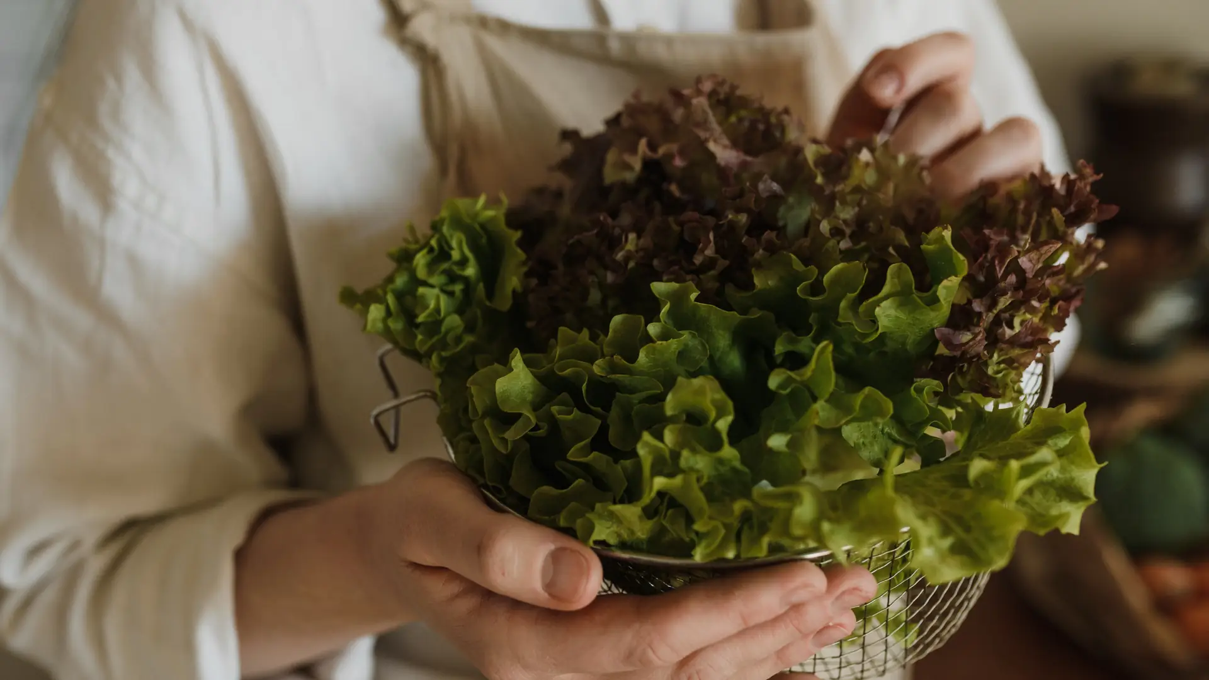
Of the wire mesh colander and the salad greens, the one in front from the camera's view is the salad greens.
